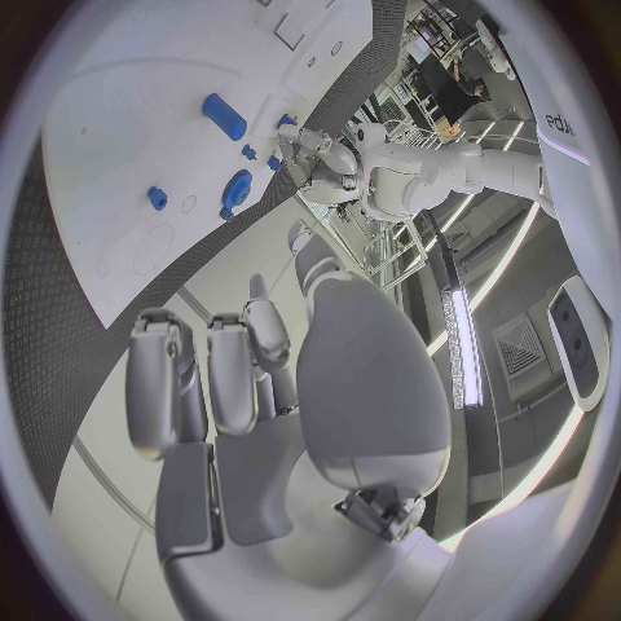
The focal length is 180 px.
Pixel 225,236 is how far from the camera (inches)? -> 15.3 inches
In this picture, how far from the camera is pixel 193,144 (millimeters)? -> 116 millimeters
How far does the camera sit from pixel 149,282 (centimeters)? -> 19.1 centimeters
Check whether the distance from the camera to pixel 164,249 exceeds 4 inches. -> Yes
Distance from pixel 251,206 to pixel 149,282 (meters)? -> 0.294 meters
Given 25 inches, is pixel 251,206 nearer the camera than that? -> Yes
